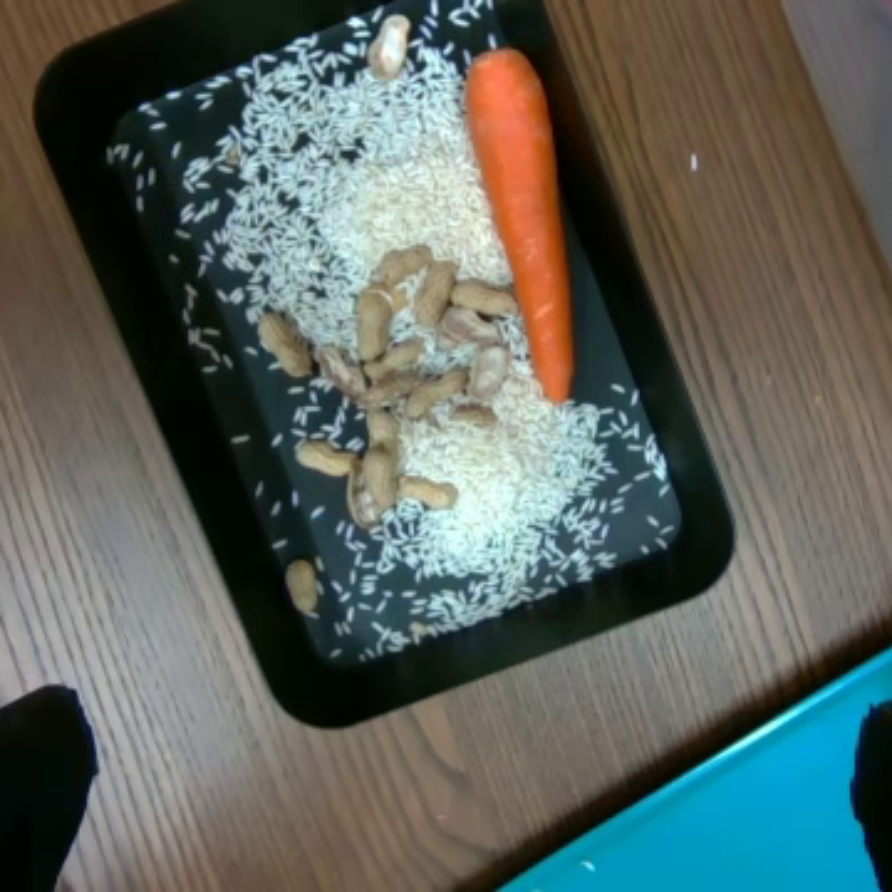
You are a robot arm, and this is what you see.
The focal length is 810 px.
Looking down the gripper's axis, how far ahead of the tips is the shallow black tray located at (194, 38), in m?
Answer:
0.271 m.
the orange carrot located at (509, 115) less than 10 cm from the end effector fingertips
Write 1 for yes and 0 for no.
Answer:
0
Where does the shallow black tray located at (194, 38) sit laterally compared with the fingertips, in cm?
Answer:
Left 10.7 cm.
